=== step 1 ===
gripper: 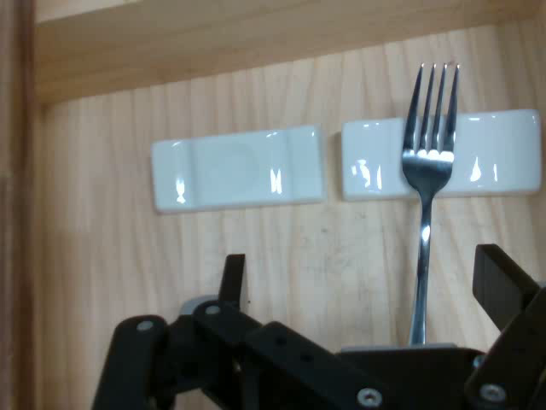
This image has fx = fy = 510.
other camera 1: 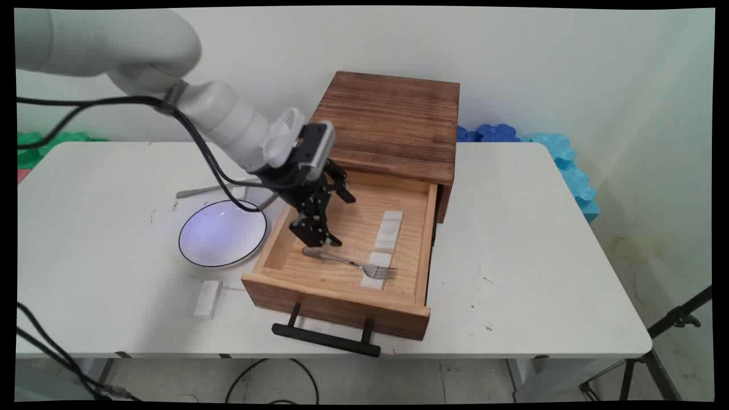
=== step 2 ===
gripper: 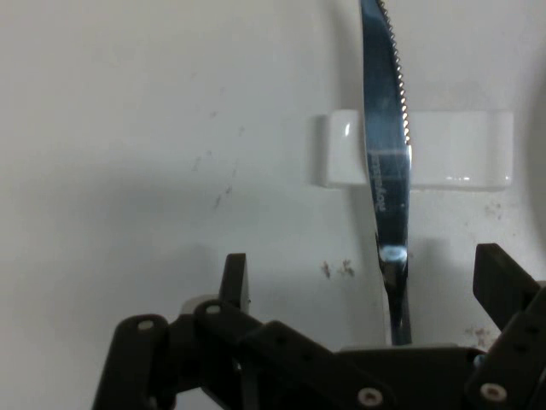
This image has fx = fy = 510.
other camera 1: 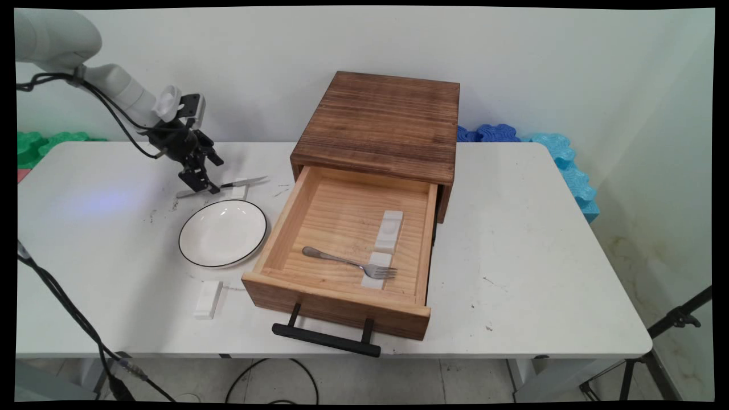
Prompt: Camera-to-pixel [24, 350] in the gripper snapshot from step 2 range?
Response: 24.2 centimeters.

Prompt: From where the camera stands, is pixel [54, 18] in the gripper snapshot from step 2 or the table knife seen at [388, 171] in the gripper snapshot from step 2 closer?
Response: The table knife seen at [388, 171] in the gripper snapshot from step 2.

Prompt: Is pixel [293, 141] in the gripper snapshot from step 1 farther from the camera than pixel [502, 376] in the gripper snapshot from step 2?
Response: Yep.

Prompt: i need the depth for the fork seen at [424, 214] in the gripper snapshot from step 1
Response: 28.0 centimeters.

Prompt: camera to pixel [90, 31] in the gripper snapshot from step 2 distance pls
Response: 24.4 centimeters.

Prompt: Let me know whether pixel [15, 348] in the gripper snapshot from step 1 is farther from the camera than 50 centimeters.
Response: Nope.

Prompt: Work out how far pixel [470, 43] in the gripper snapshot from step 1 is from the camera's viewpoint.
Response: 30.7 centimeters.

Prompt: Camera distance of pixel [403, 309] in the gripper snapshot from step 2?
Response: 21.1 centimeters.

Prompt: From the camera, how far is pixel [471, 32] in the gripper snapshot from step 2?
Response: 22.3 centimeters.

